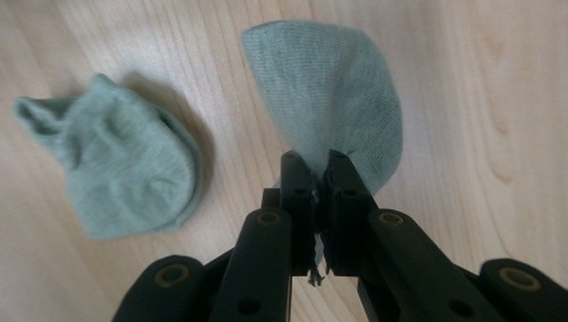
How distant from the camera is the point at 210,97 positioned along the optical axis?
15.6cm

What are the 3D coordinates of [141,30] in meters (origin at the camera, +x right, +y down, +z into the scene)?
(-0.070, -0.064, 0.143)

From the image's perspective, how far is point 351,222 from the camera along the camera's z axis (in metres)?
0.079

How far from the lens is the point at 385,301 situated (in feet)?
0.218

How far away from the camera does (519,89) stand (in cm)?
17.4

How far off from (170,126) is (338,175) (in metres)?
0.094

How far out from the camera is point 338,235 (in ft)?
0.261

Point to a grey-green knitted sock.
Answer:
(335, 94)

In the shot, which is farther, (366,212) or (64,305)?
(64,305)

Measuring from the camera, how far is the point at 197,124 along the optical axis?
16.0 cm

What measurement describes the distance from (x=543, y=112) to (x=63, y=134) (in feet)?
0.874

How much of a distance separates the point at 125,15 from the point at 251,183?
0.107 meters

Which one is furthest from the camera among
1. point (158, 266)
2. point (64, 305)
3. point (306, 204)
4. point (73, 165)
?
point (64, 305)

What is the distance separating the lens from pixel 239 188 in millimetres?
174

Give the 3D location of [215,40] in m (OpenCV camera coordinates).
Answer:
(-0.035, -0.061, 0.148)

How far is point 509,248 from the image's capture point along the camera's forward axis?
212 millimetres

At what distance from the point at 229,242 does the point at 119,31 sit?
0.430 feet

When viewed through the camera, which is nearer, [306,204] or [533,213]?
[306,204]
